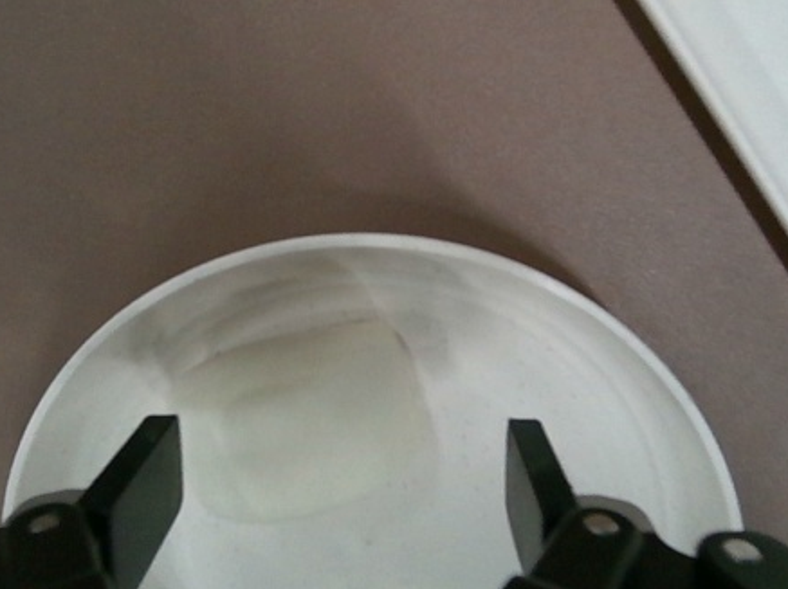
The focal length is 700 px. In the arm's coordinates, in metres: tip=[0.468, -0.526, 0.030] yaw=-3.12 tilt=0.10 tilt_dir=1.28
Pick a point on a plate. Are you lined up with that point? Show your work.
Plate: pixel (410, 550)
Spot straight below the gripper: (352, 411)
Gap right in the picture ≈ 0.016 m
Gap up in the picture ≈ -0.045 m
Picture right, in the arm's axes = (cos(yaw), sin(yaw)) = (cos(-3.12), sin(-3.12)) = (-1.000, -0.022)
Picture up, in the arm's axes = (-sin(yaw), cos(yaw)) = (0.022, -1.000)
Move = gap right × picture right + gap up × picture up = 0.016 × (-1.000, -0.022) + (-0.045) × (0.022, -1.000) = (-0.017, 0.045) m
Goal = tip + move = (0.468, -0.526) + (-0.017, 0.045) = (0.451, -0.481) m
Distance to move = √((-0.017)² + 0.045²) = 0.048 m
Lined up (within 0.02 m)? 0.048 ≥ 0.02, so no
